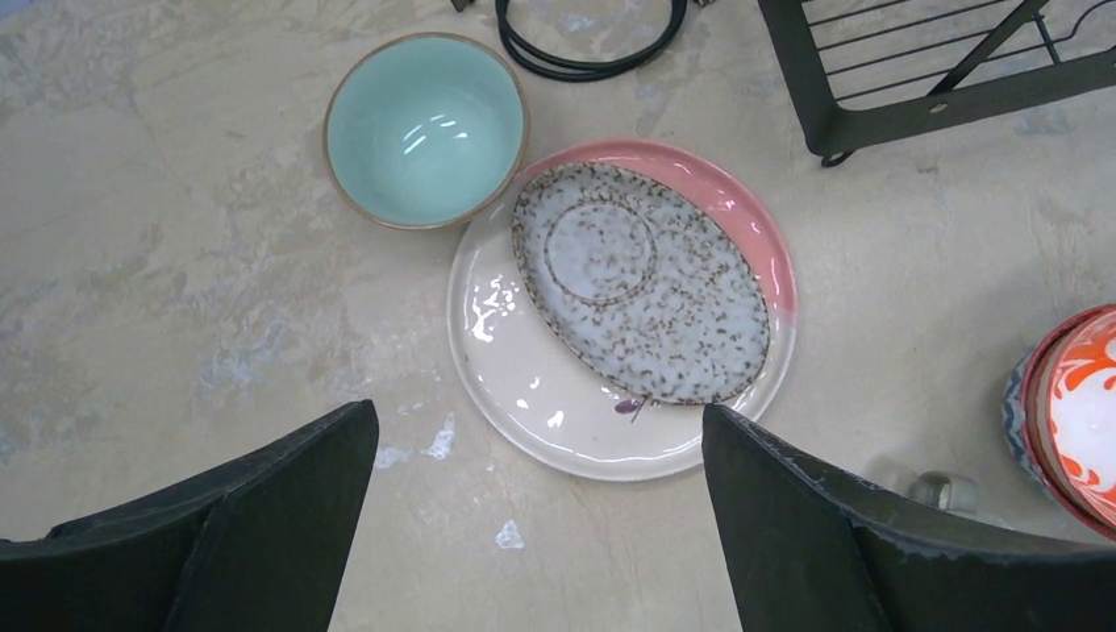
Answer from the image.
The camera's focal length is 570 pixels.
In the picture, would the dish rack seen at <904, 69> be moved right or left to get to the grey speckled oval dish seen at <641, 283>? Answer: left
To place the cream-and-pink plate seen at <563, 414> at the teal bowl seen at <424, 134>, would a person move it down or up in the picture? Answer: up
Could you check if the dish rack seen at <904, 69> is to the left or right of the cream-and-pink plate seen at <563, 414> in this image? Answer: right
